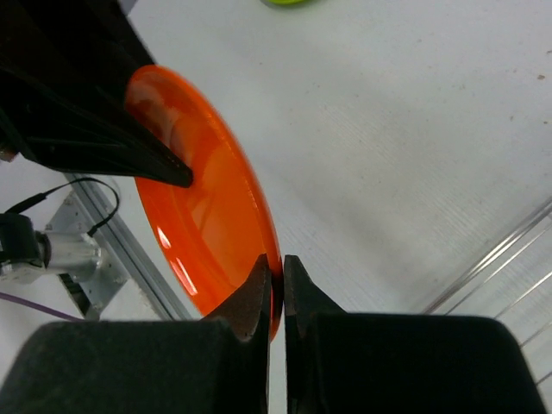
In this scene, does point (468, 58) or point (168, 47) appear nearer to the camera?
point (468, 58)

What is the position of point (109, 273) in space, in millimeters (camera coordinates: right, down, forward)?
(-268, 102, 531)

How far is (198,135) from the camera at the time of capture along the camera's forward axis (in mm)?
176

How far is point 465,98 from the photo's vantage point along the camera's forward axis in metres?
0.362

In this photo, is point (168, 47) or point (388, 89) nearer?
point (388, 89)

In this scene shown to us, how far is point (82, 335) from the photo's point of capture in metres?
0.034

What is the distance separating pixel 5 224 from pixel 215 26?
1.276 ft

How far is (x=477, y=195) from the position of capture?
13.76 inches

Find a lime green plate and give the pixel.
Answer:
[285, 2]

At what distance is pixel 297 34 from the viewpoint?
44.5 cm

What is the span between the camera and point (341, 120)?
1.352 feet

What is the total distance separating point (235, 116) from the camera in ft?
1.547

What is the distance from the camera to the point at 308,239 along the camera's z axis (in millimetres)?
417

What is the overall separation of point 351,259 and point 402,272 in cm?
5.7

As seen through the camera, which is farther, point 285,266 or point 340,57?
point 340,57

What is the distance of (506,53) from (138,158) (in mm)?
381

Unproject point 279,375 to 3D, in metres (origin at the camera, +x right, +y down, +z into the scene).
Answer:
(0.000, 0.060, 0.121)

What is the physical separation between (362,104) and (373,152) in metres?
0.060
